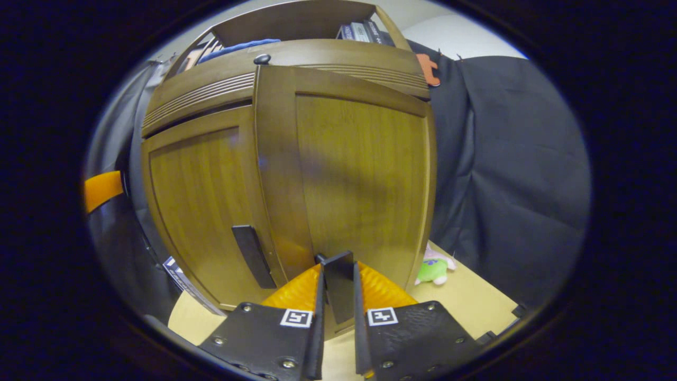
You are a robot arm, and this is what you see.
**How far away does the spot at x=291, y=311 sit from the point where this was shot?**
approximately 6.5 cm

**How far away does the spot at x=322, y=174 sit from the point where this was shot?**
approximately 15.1 cm

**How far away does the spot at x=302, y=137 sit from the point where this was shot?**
approximately 13.3 cm

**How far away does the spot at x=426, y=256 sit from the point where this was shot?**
approximately 46.6 cm

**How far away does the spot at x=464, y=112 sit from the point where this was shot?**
approximately 64.0 cm

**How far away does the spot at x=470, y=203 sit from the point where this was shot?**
approximately 76.6 cm

